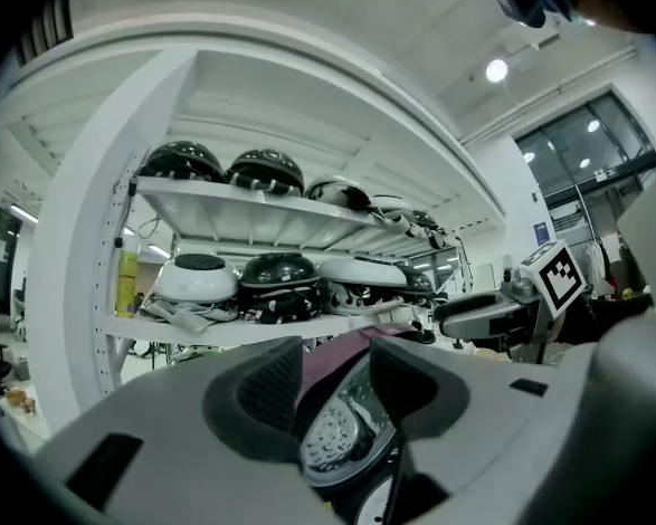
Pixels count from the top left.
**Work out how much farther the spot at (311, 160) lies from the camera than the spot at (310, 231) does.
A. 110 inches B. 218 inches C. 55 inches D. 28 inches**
D. 28 inches

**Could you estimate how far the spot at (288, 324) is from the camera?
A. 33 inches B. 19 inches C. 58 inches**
B. 19 inches

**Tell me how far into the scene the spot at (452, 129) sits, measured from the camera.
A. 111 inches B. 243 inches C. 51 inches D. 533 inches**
A. 111 inches

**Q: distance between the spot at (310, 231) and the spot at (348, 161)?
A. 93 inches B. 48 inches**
B. 48 inches

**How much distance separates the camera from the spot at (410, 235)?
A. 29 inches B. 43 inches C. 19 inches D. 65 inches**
A. 29 inches

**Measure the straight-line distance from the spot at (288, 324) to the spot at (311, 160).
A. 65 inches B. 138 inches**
A. 65 inches

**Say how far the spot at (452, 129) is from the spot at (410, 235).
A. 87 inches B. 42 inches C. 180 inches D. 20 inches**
C. 180 inches

